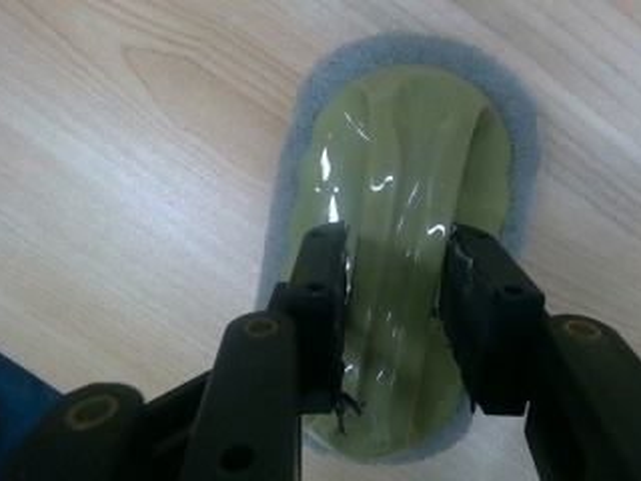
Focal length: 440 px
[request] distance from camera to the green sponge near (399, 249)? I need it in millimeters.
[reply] 95 millimeters.
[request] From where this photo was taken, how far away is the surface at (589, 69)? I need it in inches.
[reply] 5.5 inches.
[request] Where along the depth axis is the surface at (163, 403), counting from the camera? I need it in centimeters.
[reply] 6.5 centimeters.
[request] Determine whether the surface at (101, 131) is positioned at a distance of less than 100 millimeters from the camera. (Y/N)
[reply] N.
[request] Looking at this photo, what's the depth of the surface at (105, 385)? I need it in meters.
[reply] 0.064 meters.
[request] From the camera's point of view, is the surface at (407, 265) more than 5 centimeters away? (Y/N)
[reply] Y.
